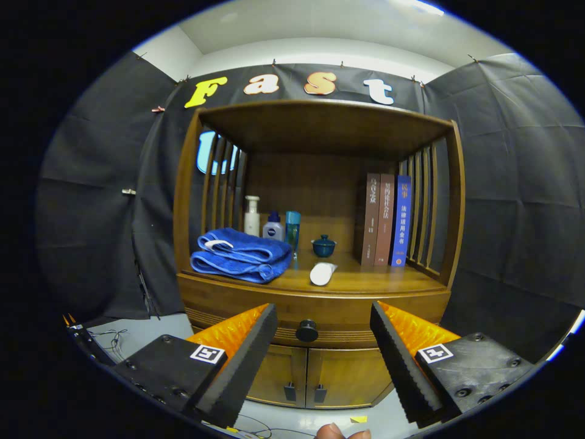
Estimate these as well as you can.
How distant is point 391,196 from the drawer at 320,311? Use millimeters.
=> 359
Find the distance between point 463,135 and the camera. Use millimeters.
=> 667
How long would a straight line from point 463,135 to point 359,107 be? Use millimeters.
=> 896
